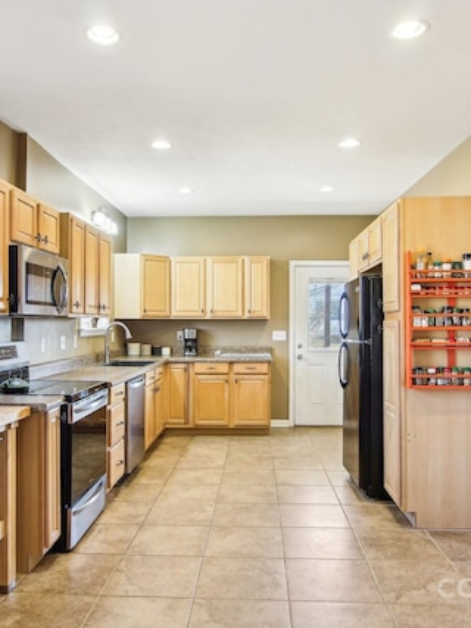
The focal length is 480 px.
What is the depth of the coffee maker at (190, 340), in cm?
592.4
